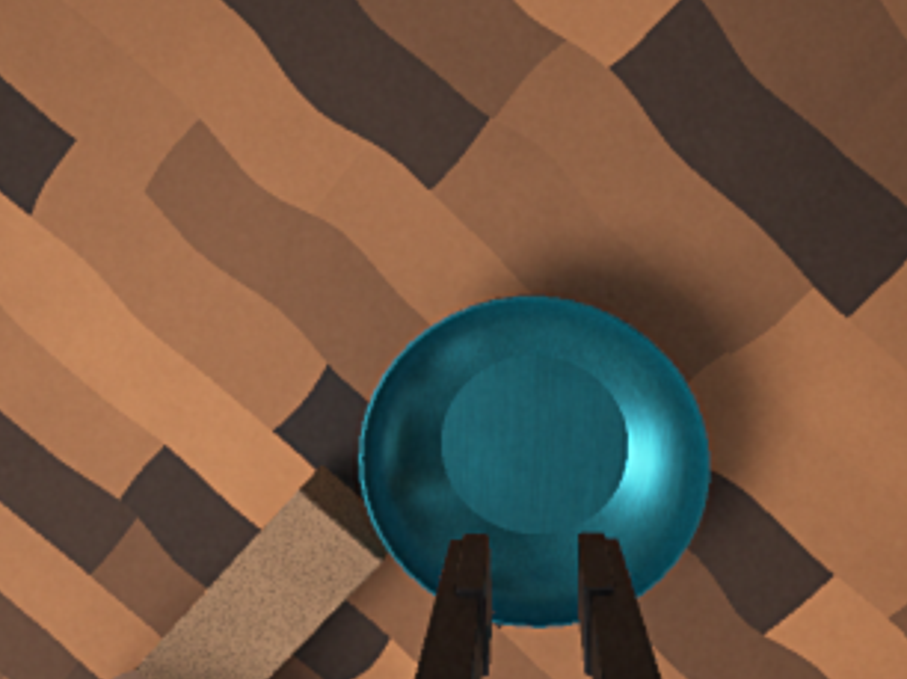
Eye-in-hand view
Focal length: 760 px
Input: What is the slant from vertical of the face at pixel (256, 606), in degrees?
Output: 90
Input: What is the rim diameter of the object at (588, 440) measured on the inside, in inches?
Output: 4.8
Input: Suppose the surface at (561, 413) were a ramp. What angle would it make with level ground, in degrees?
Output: 0
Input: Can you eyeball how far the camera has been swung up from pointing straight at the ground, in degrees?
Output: 13
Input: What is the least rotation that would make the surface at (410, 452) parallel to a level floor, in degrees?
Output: 32
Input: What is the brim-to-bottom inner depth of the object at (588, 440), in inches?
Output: 1.0
